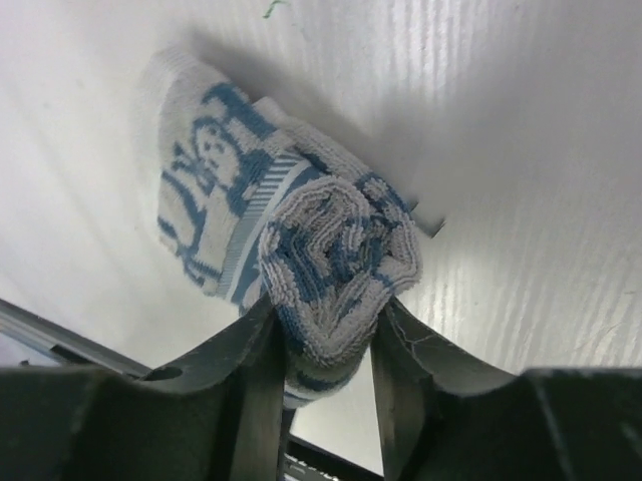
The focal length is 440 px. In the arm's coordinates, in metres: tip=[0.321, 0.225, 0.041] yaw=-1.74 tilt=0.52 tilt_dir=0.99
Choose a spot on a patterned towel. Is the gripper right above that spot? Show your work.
Patterned towel: at (286, 222)
Spot straight below the gripper: (370, 234)
Offset right in the picture ≈ -0.008 m
Offset up in the picture ≈ 0.034 m
Picture right, in the arm's axes = (cos(yaw), sin(yaw)) = (cos(-1.74), sin(-1.74)) = (-0.168, -0.986)
Picture up, in the arm's axes = (-sin(yaw), cos(yaw)) = (0.986, -0.168)
Move = offset right * picture right + offset up * picture up = -0.008 * (-0.168, -0.986) + 0.034 * (0.986, -0.168) = (0.035, 0.002) m
Target = tip + move = (0.321, 0.225) + (0.035, 0.002) = (0.356, 0.227) m
Distance to move = sqrt(0.035^2 + 0.002^2) = 0.035 m
Lined up (within 0.02 m)? 0.035 >= 0.02, so no
